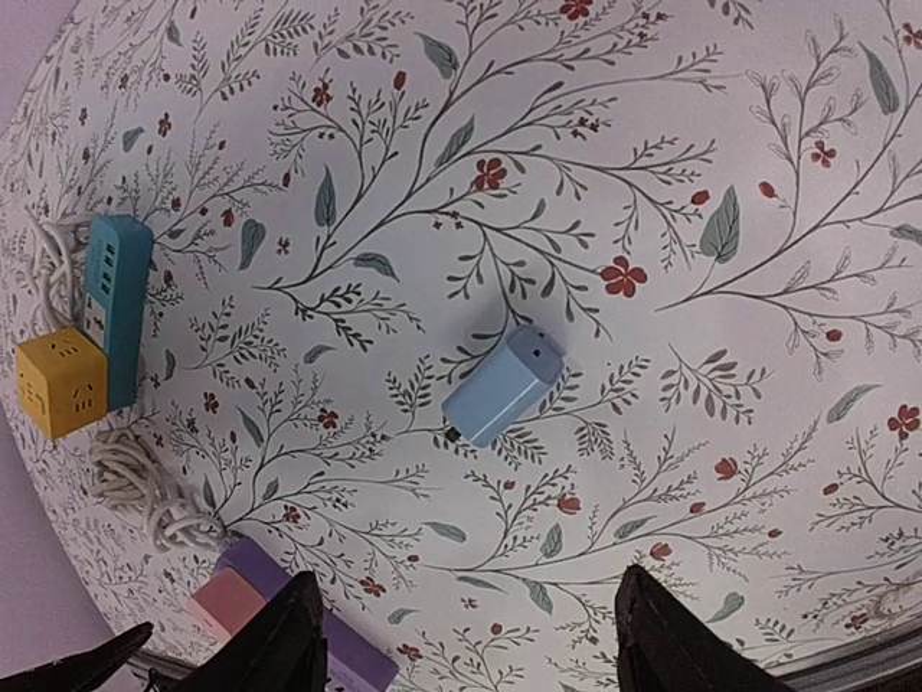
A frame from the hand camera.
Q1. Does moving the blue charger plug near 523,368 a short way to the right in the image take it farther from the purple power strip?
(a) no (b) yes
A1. b

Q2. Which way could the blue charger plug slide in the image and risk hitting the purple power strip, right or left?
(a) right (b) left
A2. b

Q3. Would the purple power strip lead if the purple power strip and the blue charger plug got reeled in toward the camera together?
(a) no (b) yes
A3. a

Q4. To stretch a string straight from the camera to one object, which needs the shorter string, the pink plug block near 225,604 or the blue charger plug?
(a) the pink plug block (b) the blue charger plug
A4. b

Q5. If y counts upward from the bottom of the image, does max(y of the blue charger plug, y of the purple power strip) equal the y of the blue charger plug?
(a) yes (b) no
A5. a

